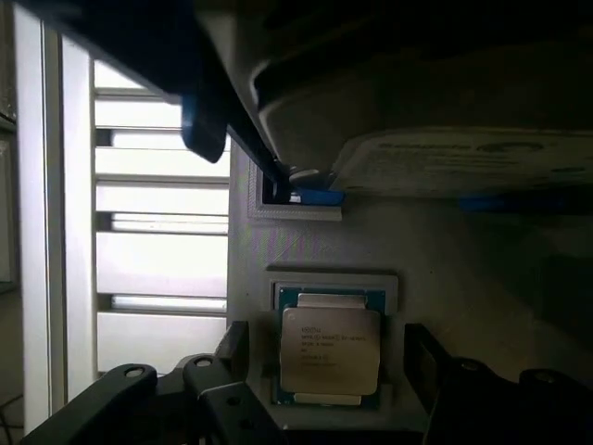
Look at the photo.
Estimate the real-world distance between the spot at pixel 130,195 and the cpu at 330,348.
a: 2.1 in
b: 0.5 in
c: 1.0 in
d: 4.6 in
d
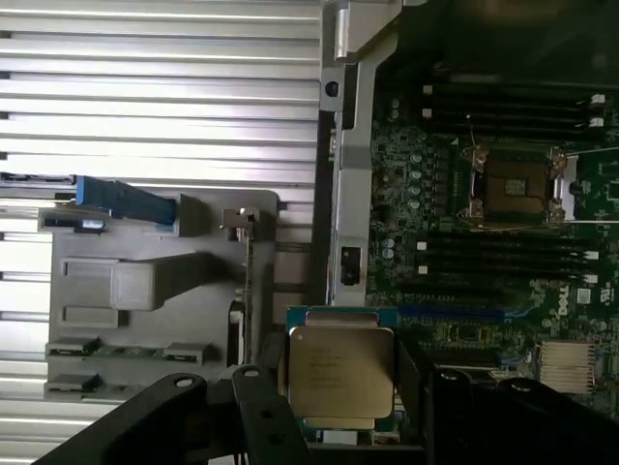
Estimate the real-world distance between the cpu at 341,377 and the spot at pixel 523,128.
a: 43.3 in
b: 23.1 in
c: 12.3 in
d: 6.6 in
c
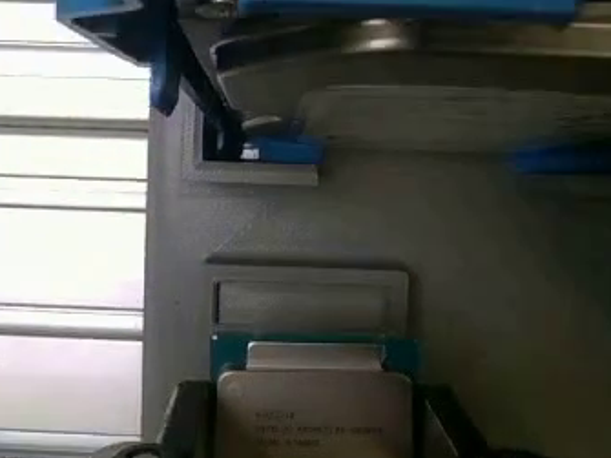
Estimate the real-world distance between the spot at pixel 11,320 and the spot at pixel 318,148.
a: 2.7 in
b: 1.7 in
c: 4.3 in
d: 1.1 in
c
